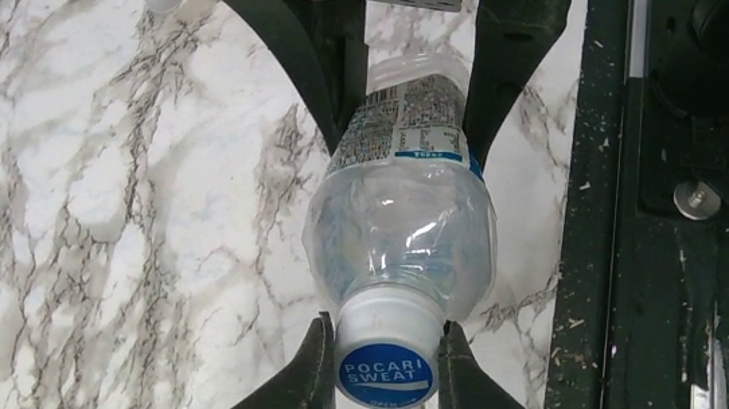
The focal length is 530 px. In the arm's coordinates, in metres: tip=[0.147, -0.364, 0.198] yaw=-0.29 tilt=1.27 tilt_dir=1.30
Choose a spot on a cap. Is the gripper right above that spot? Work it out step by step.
Cap: pixel (390, 323)
Spot straight below the gripper: (396, 336)
Gap right in the picture: about 0.001 m
Gap up in the picture: about -0.002 m
Picture right, in the arm's axes = (cos(yaw), sin(yaw)) = (cos(-0.29), sin(-0.29)) = (0.958, -0.286)
Picture up, in the arm's axes = (-sin(yaw), cos(yaw)) = (0.286, 0.958)
Move = gap right * picture right + gap up * picture up = 0.001 * (0.958, -0.286) + (-0.002) * (0.286, 0.958) = (0.000, -0.002) m
Goal = tip + move = (0.147, -0.364) + (0.000, -0.002) = (0.147, -0.366) m
Length of the move = sqrt(0.000^2 + (-0.002)^2) = 0.002 m
Lined up (within 0.02 m)? 0.002 < 0.02, so yes
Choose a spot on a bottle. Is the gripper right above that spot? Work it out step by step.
Bottle: pixel (398, 237)
Spot straight below the gripper: (396, 336)
Gap right in the picture: about 0.001 m
Gap up in the picture: about 0.027 m
Picture right, in the arm's axes = (cos(yaw), sin(yaw)) = (cos(-0.29), sin(-0.29)) = (0.958, -0.286)
Picture up, in the arm's axes = (-sin(yaw), cos(yaw)) = (0.286, 0.958)
Move = gap right * picture right + gap up * picture up = 0.001 * (0.958, -0.286) + 0.027 * (0.286, 0.958) = (0.009, 0.026) m
Goal = tip + move = (0.147, -0.364) + (0.009, 0.026) = (0.156, -0.338) m
Length of the move = sqrt(0.009^2 + 0.026^2) = 0.028 m
Lined up (within 0.02 m)? 0.028 >= 0.02, so no
